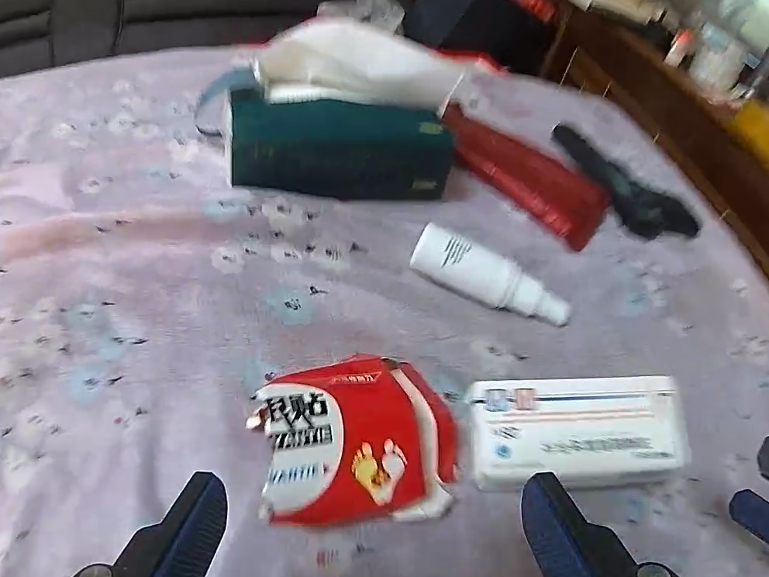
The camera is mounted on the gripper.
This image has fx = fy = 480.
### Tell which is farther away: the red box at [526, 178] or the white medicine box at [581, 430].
The red box

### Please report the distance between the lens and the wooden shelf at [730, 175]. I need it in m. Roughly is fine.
Approximately 0.54 metres

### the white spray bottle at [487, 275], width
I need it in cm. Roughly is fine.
Approximately 3 centimetres

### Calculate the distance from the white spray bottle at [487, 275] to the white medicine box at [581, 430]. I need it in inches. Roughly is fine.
Approximately 4 inches

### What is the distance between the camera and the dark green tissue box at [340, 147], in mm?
Approximately 273 millimetres

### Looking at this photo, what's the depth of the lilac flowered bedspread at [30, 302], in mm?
Approximately 216 millimetres

